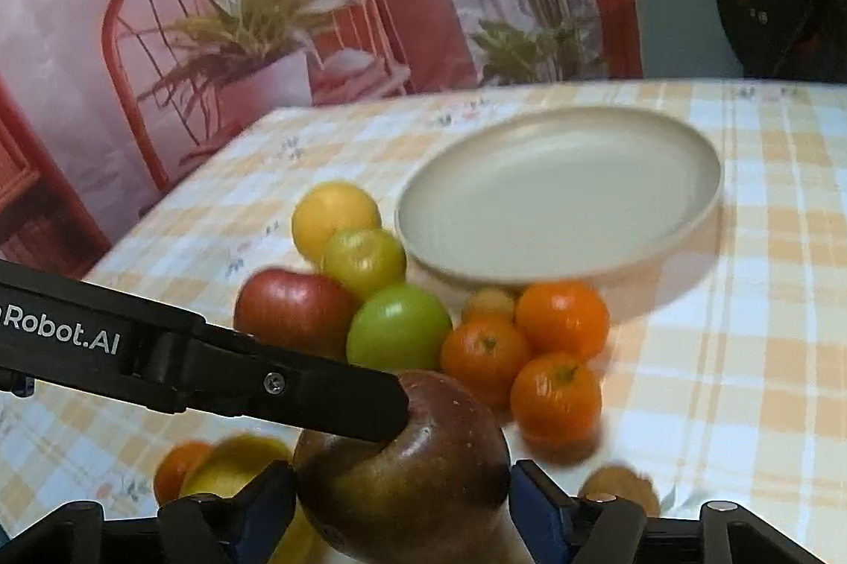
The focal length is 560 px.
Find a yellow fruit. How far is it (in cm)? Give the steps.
Position in the image: (330, 208)
Opposite edges: (293, 241), (368, 193)
Apparent size = √((368 − 293)² + (241 − 193)²) = 89 px
True size ≈ 5.4 cm
Depth = focal length × true size / apparent size = 560 × 5.4 / 89 = 34.0 cm
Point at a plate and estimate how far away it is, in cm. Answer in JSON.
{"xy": [583, 191], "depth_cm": 32.5}
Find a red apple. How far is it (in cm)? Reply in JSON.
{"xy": [285, 308], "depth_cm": 25.2}
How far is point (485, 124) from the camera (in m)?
0.457
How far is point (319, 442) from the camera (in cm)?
13.8
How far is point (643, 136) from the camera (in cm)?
33.0
